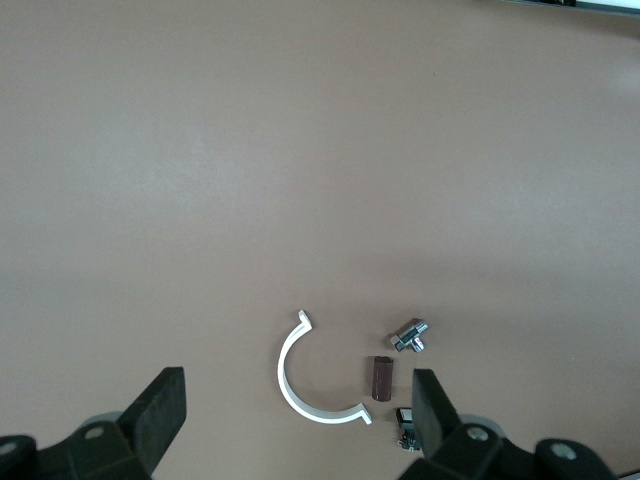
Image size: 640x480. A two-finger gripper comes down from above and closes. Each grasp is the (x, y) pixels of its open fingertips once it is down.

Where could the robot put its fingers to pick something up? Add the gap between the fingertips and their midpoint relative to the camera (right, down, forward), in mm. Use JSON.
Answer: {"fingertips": [[401, 322], [421, 353]], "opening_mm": 59, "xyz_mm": [135, 143, 591]}

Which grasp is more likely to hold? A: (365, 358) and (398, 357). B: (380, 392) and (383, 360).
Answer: A

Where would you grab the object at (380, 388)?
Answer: [[365, 375], [396, 376]]

